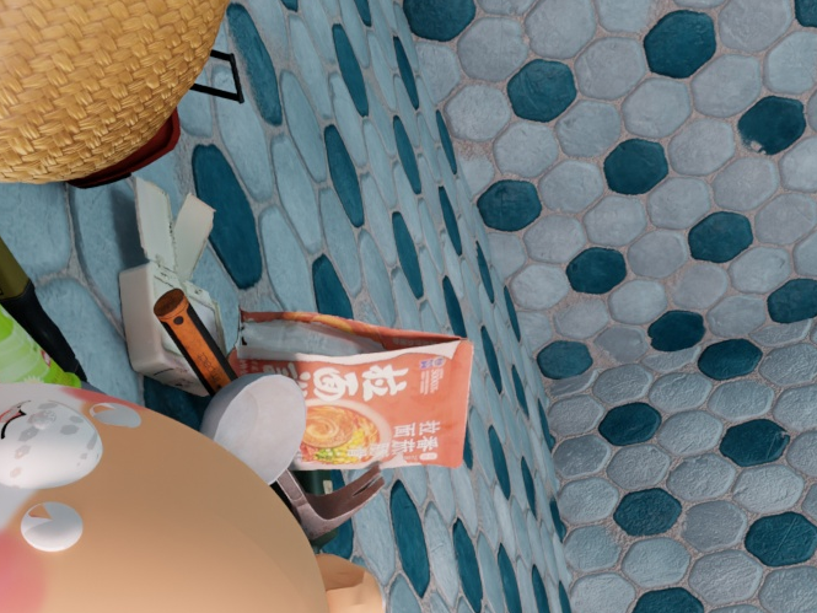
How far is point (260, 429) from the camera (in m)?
0.924
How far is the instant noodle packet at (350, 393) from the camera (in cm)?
106.4
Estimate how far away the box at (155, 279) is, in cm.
102.1
